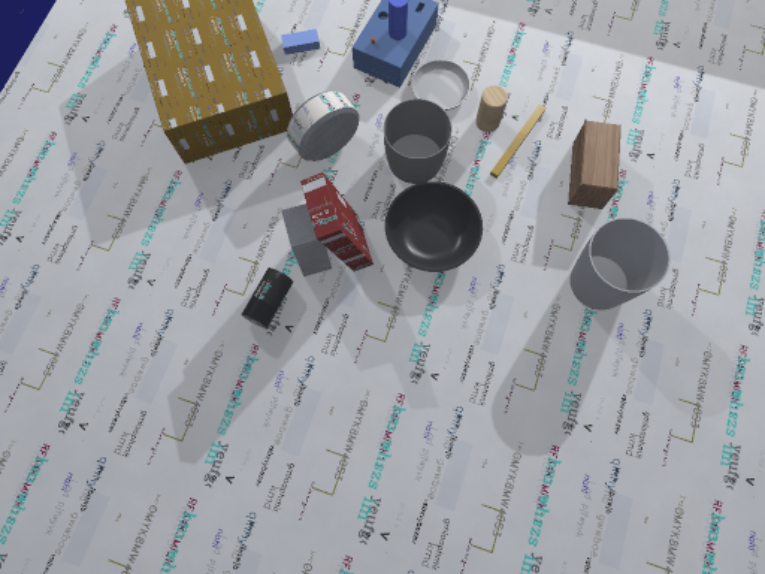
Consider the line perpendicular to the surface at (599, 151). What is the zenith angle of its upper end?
0 degrees

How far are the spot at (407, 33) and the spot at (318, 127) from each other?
190mm

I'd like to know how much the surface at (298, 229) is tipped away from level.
0 degrees

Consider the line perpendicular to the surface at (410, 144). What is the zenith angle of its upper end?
1 degree

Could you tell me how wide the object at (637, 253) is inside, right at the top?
77mm

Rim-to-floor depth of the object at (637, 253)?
92mm

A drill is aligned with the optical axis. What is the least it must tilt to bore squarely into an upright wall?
73 degrees

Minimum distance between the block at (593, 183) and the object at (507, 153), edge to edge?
52mm

